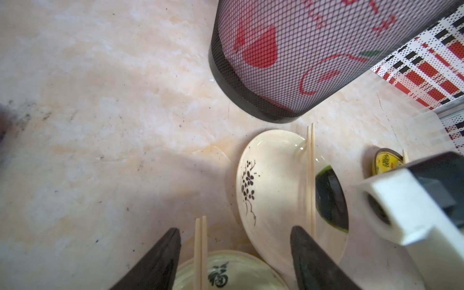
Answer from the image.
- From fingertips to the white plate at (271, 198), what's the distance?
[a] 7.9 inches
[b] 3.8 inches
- [b]
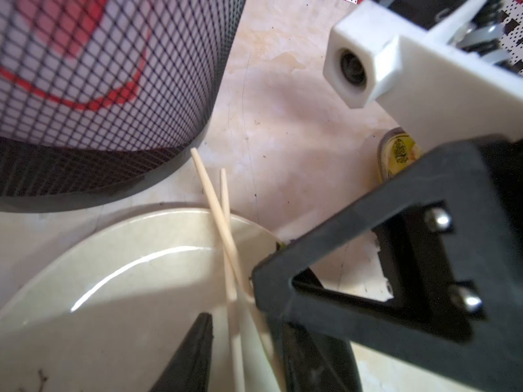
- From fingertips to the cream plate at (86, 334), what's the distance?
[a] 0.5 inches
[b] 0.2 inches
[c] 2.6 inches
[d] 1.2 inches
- [c]
